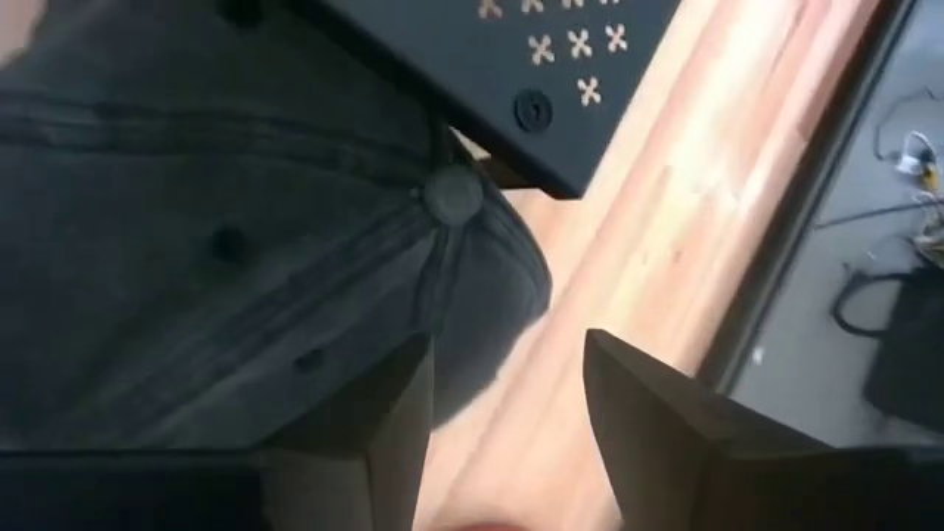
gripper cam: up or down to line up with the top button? up
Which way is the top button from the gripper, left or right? left
